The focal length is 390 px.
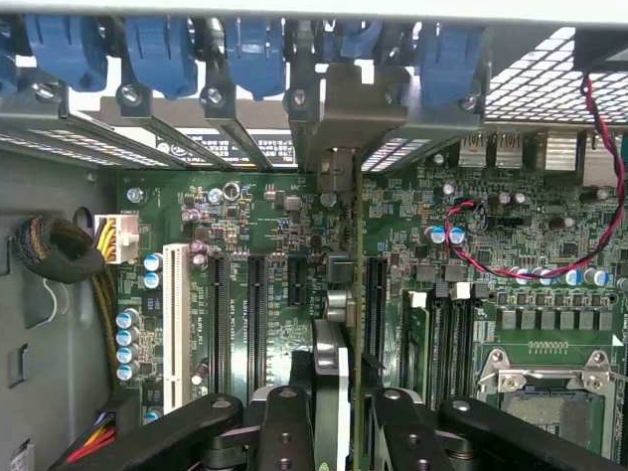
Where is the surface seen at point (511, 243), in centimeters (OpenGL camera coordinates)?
(10.5, -0.4, -20.7)

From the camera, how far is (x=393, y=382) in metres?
0.21

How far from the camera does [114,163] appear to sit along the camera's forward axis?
17.7 cm

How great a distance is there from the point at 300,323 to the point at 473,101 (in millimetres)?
145

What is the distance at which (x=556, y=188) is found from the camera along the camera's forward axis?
20.4cm

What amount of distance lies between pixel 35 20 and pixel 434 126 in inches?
3.50

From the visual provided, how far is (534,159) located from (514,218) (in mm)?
31

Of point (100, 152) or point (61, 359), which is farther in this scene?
point (61, 359)

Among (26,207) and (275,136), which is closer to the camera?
(275,136)

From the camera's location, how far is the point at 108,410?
0.19m

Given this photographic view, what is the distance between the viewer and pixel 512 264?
207mm

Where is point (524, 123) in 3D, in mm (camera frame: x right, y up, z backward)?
(90, 48, -167)

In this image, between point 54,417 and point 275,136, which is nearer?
point 275,136

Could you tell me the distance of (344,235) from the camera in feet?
0.66

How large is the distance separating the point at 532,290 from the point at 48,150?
231 millimetres

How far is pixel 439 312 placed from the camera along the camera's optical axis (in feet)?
0.67

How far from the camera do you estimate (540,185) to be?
0.20 metres

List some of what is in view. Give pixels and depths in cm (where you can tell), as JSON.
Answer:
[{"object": "blue latches", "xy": [254, 51], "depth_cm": 8.0}, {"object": "gpu", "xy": [335, 324]}, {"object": "motherboard", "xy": [294, 244], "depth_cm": 20.5}]
